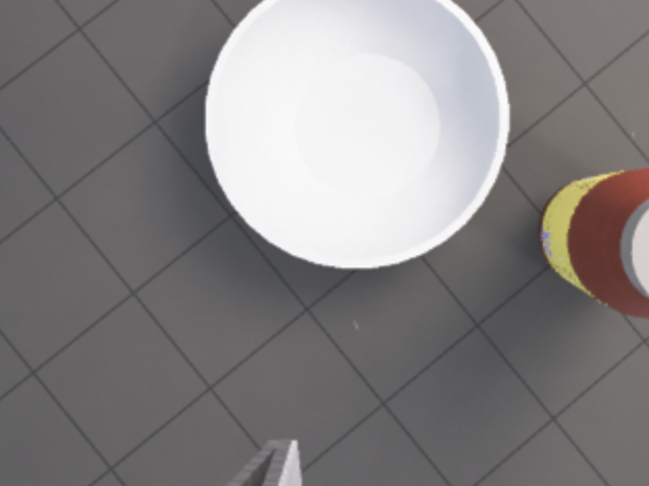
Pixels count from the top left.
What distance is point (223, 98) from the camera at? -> 31.2cm
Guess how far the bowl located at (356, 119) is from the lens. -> 33.2cm
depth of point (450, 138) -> 32.3cm
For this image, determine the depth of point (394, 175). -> 33.0cm
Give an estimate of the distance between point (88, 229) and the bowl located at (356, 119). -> 11.9cm
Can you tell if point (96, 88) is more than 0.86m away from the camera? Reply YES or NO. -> NO
